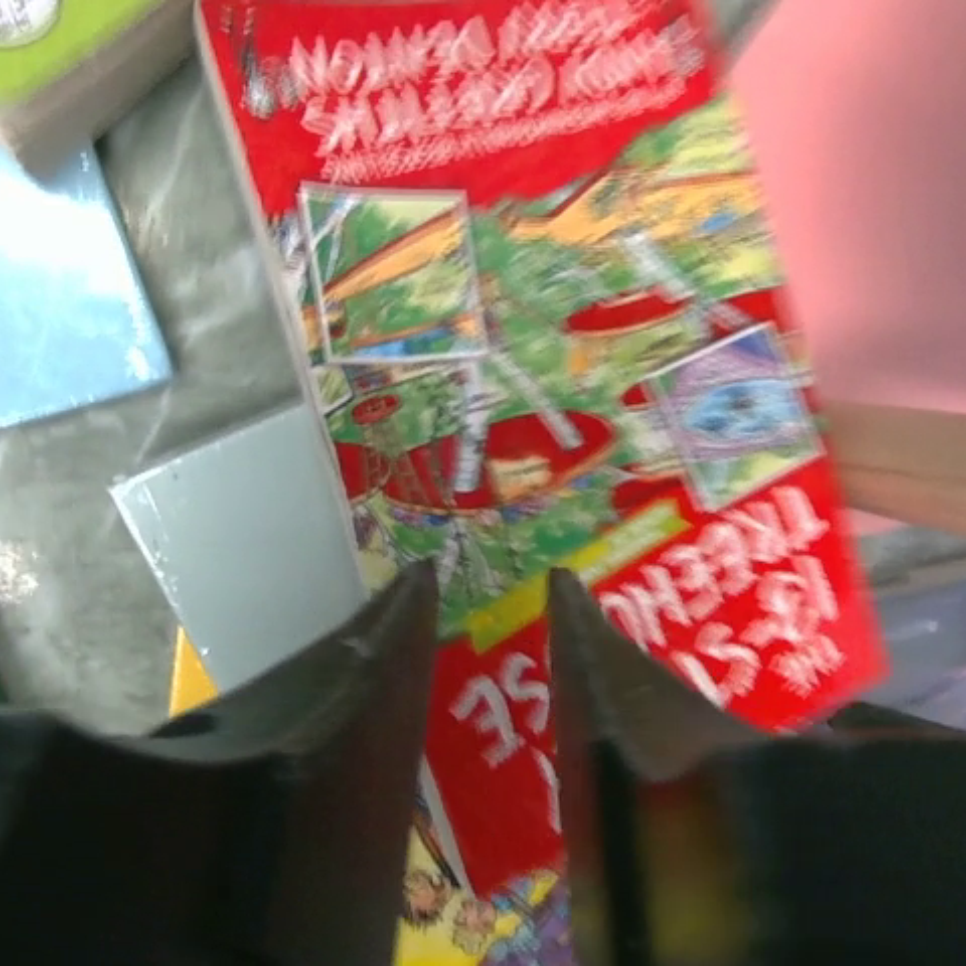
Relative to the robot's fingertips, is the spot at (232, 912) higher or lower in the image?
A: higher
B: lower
B: lower
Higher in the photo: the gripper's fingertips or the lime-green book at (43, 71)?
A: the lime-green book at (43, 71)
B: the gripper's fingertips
A: the lime-green book at (43, 71)
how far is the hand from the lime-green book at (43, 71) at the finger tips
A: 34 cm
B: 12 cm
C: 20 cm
B: 12 cm
